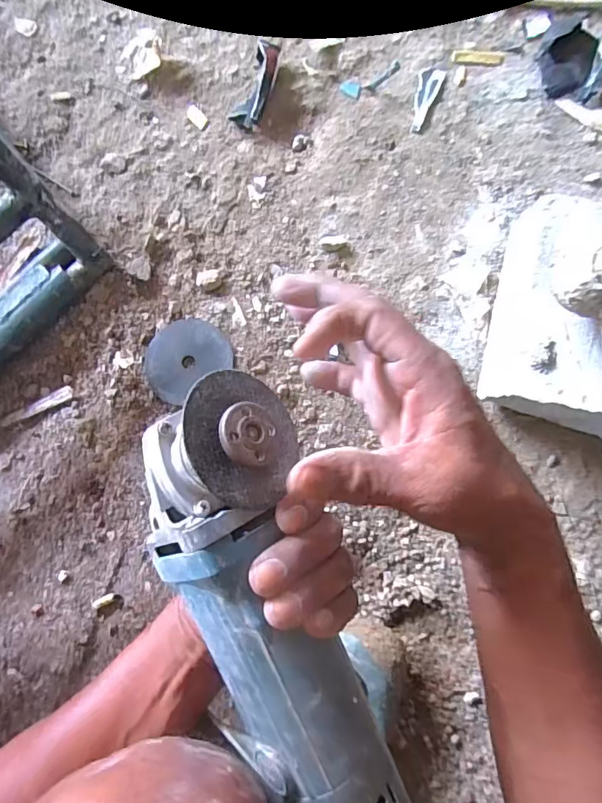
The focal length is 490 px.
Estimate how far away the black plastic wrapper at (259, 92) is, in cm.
59.5
